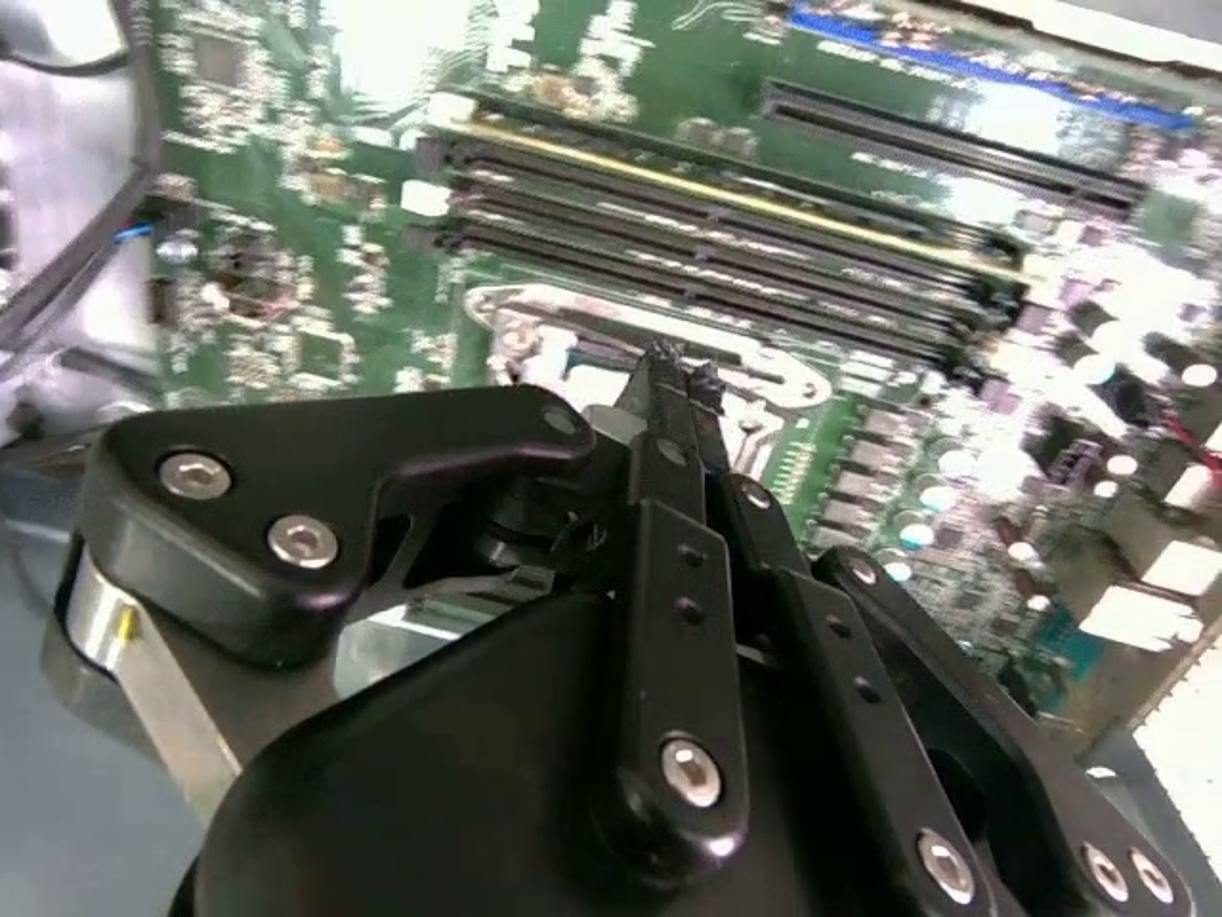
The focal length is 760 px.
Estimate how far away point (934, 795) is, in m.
0.072
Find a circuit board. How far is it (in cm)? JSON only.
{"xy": [898, 214], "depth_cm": 18.6}
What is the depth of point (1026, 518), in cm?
22.5
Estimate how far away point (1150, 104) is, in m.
0.166
